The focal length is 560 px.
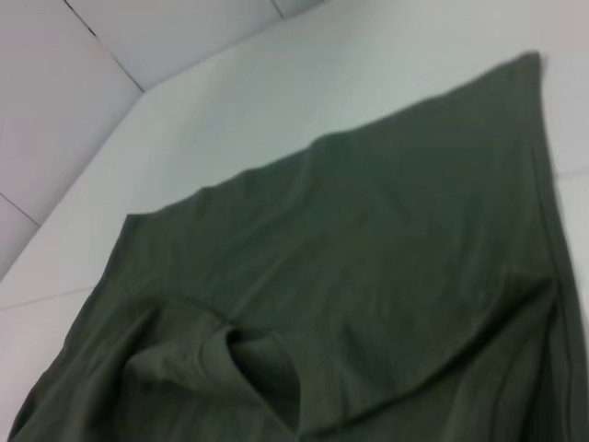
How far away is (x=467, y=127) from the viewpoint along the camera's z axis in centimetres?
46.6

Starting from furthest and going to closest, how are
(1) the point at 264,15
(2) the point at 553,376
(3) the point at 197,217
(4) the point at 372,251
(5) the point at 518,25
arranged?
(1) the point at 264,15, (3) the point at 197,217, (5) the point at 518,25, (4) the point at 372,251, (2) the point at 553,376

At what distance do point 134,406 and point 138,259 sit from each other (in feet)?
0.750

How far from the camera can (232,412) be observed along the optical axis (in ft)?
1.293

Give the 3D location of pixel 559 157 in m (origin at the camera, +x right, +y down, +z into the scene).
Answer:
(0.177, -0.045, 0.383)

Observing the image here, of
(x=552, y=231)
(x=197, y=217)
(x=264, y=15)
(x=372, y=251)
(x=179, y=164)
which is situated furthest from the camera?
(x=264, y=15)

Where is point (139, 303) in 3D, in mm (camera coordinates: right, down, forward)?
(-167, 83, 585)

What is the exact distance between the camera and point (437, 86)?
1.788ft

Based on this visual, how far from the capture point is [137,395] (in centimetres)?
47.4

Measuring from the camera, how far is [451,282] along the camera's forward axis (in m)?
0.356

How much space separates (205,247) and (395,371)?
0.984ft

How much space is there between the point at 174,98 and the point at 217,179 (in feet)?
1.433

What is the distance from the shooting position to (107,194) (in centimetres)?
90.8

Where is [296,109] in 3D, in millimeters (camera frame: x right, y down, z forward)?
(-4, -145, 705)

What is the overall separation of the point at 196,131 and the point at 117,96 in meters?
0.409

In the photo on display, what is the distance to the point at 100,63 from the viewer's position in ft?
3.815

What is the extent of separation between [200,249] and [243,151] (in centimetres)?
17.4

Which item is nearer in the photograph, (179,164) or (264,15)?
(179,164)

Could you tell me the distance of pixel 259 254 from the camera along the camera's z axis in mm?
516

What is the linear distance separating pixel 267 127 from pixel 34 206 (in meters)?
0.528

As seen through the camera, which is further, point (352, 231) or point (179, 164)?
point (179, 164)

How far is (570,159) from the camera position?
1.233 feet

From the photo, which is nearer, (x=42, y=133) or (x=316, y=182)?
(x=316, y=182)
